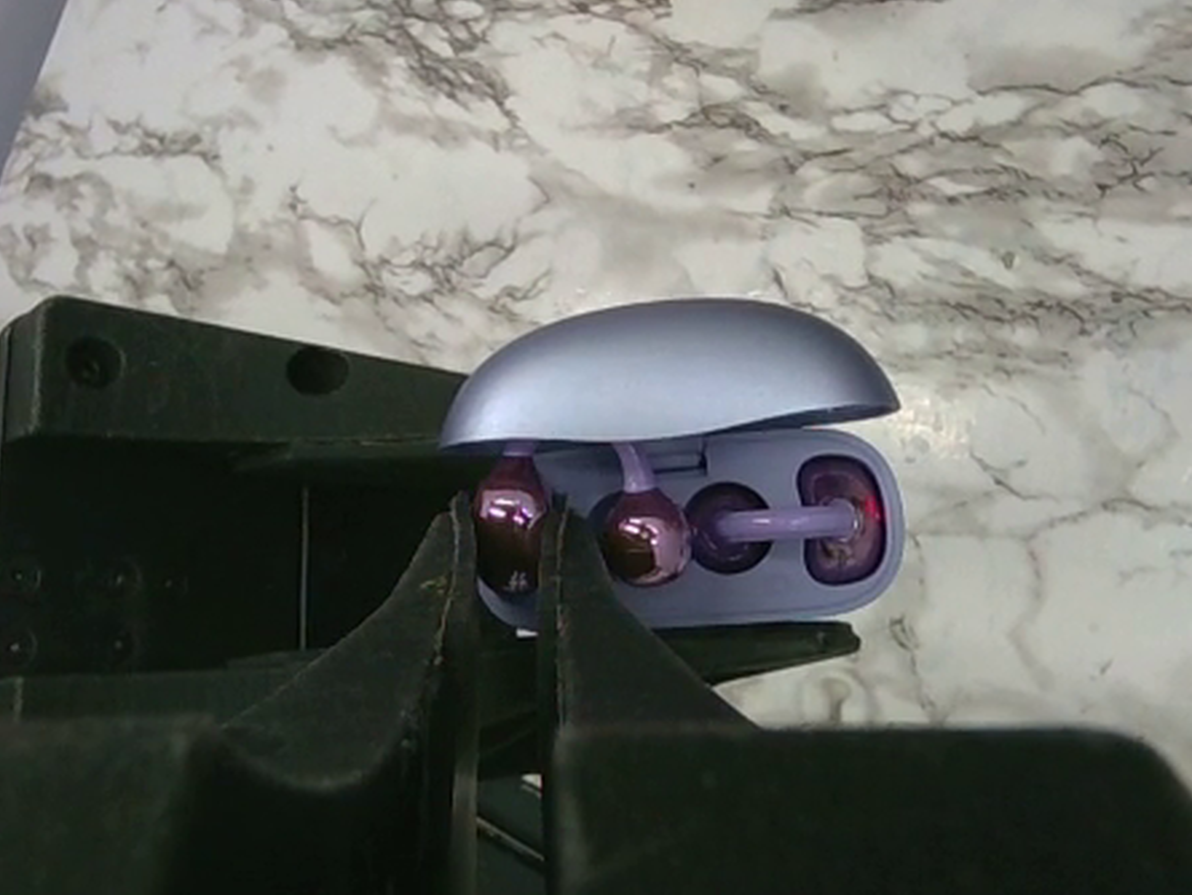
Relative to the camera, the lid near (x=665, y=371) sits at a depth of 13.1 centimetres.
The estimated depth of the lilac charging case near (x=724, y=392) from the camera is 13.0 centimetres.
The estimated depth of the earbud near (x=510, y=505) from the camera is 14.8 centimetres.
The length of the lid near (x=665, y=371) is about 5.3 centimetres.
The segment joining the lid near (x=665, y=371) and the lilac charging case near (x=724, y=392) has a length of 0.8 centimetres.
